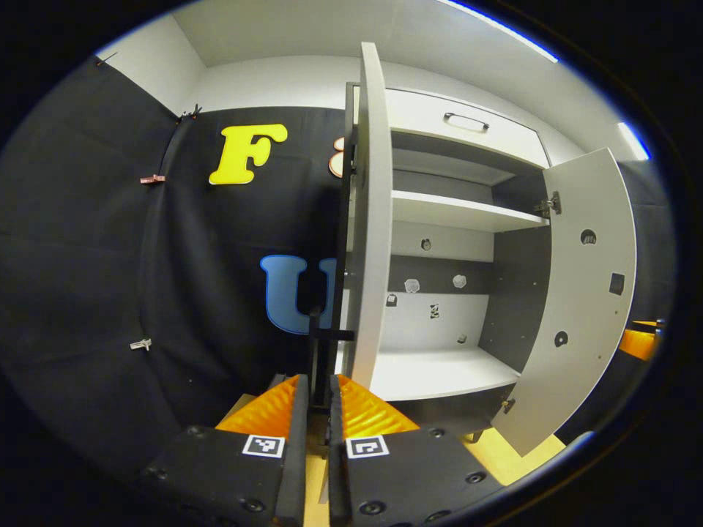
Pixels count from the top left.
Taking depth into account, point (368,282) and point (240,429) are 0.11 m apart.
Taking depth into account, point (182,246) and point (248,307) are 0.20 m apart.
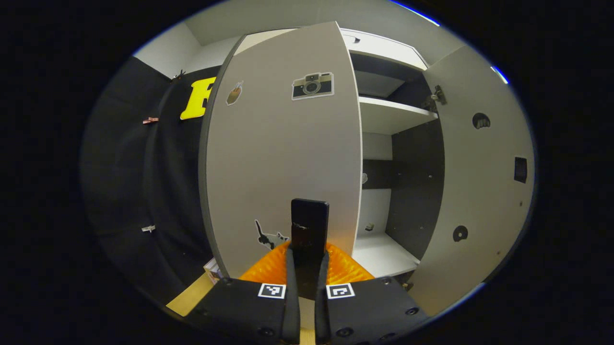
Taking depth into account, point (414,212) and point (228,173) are 0.49 m apart.
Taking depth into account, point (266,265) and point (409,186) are 0.47 m apart.
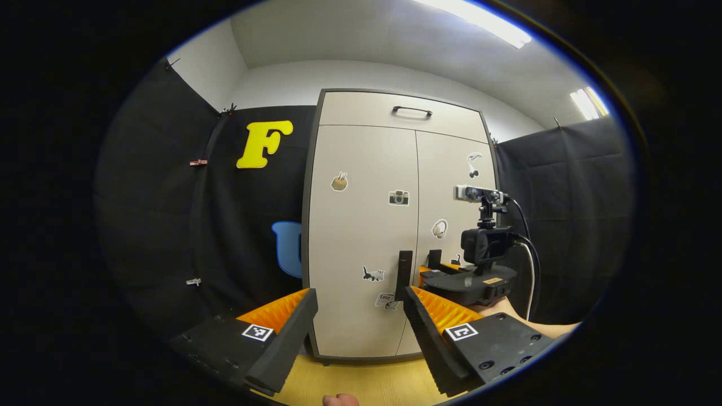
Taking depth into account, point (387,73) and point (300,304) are 1.64 m apart.
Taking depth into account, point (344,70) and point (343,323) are 1.67 m apart.
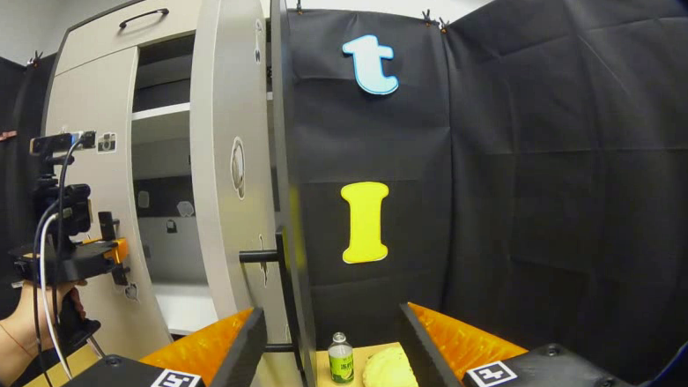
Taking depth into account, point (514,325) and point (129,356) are 1.03 m apart.
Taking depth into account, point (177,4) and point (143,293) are 0.58 m apart.
